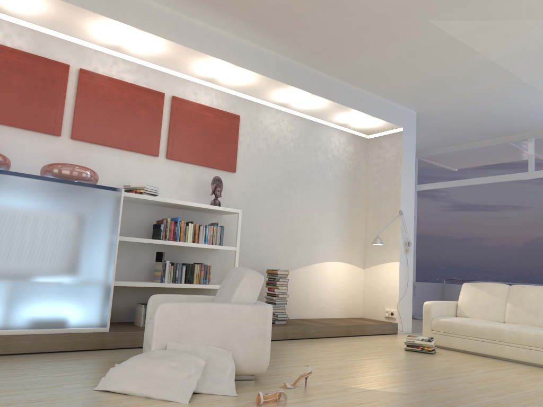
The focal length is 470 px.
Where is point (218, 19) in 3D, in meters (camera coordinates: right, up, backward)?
(-0.59, 2.06, -5.27)

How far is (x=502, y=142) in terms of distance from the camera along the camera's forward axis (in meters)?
8.87

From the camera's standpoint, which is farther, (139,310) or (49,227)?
(139,310)

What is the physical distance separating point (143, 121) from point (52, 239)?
189cm

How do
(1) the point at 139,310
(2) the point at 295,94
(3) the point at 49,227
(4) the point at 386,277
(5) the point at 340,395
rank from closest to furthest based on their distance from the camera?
(5) the point at 340,395 → (3) the point at 49,227 → (1) the point at 139,310 → (2) the point at 295,94 → (4) the point at 386,277

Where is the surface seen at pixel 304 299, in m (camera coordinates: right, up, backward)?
(0.49, -1.42, -6.95)

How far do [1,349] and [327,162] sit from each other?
5.09 meters

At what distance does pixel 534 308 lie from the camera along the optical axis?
18.5 ft

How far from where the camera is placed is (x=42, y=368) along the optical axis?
3597 millimetres

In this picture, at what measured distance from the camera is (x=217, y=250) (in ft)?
20.0

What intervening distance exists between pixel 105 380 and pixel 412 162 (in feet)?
19.5

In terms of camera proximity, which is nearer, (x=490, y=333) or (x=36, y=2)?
(x=36, y=2)

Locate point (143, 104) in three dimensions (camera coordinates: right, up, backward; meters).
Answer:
(-1.51, 1.17, -5.57)

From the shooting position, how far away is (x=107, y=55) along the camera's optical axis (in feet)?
17.7

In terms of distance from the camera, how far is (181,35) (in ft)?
17.0

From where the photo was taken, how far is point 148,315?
4.08 meters

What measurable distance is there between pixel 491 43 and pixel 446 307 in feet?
11.0

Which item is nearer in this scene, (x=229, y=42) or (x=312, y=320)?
(x=229, y=42)

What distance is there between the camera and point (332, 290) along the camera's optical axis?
7.31 meters

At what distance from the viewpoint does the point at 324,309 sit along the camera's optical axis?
7.18 metres

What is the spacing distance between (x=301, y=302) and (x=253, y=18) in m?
3.95

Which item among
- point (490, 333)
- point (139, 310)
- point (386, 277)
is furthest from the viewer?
point (386, 277)

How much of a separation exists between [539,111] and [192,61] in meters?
5.49
